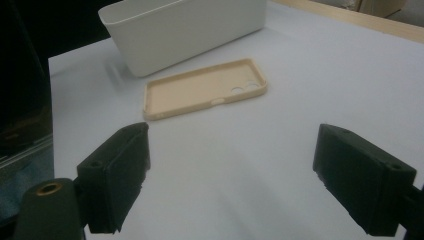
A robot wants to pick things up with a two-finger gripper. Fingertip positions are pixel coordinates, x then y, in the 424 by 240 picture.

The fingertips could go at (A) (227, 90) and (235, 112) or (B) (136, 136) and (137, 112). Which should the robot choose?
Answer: A

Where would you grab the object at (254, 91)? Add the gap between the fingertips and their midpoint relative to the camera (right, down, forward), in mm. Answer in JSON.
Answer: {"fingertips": [[200, 119], [201, 97]], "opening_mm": 42, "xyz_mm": [-13, -15, 279]}

